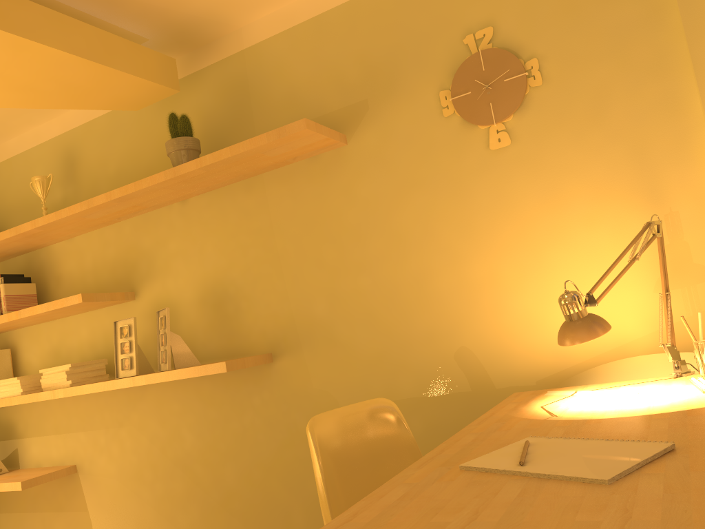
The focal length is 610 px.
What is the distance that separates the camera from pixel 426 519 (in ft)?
2.88

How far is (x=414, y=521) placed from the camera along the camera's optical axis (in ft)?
2.87

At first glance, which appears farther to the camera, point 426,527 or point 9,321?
point 9,321

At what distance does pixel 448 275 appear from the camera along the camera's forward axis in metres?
2.22

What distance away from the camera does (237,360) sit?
2378 mm

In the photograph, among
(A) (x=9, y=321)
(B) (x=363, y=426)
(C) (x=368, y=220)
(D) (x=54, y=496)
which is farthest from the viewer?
(D) (x=54, y=496)

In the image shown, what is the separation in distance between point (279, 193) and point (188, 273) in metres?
0.61

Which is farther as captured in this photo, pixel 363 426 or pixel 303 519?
pixel 303 519

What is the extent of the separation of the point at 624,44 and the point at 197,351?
6.86 feet

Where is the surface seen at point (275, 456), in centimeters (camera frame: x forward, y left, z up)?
(257, 33, -81)

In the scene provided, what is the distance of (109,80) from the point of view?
2441 millimetres

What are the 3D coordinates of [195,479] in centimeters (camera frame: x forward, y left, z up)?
(277, 71, -97)

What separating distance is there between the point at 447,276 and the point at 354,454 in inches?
29.5

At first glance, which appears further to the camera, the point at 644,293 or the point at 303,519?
the point at 303,519

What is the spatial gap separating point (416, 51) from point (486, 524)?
6.14 feet

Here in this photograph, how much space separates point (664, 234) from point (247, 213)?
1.62 metres

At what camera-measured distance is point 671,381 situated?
1677mm

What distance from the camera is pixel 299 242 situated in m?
2.53

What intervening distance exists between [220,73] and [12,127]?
4.50ft

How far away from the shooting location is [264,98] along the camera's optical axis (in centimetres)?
262

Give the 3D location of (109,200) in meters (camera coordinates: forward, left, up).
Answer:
(2.63, 1.05, 0.28)

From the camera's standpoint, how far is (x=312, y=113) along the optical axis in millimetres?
2507

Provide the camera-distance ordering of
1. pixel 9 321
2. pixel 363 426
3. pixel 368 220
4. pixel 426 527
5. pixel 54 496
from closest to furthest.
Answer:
pixel 426 527 → pixel 363 426 → pixel 368 220 → pixel 9 321 → pixel 54 496
